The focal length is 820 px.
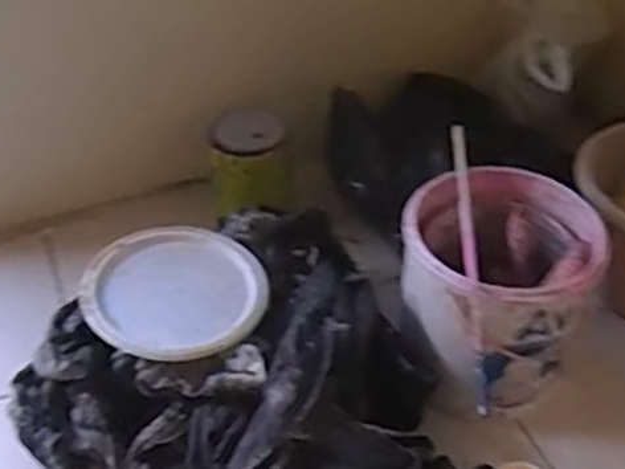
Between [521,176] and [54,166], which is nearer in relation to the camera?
[521,176]

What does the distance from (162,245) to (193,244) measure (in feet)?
0.106

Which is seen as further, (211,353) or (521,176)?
(521,176)

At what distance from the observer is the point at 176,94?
3.894ft

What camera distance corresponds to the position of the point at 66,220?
1055 millimetres

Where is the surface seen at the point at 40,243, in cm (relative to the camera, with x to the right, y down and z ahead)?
(-34.6, 1.1, 103.0)

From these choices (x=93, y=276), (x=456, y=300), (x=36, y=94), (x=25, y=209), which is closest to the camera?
(x=456, y=300)

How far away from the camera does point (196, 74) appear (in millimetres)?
1193

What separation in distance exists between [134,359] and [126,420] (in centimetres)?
5.9

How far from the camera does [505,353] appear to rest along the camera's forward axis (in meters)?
0.754

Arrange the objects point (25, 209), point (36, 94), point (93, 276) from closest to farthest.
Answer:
point (93, 276) < point (36, 94) < point (25, 209)

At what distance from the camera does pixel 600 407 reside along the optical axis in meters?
0.838

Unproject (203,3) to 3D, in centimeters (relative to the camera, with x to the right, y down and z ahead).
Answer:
(-14.9, -31.5, 111.3)

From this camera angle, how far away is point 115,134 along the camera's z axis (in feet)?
3.793

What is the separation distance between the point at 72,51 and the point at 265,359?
504mm

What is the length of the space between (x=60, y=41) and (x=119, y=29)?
82 mm

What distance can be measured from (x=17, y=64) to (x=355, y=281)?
51.2 cm

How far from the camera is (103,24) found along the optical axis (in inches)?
40.20

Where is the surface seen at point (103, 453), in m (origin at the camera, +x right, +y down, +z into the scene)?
(-0.197, 0.207, 0.767)

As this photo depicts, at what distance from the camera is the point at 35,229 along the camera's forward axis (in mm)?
1041

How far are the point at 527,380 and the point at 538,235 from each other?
0.143 m

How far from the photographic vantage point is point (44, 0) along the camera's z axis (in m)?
0.940

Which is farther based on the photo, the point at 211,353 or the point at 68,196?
the point at 68,196
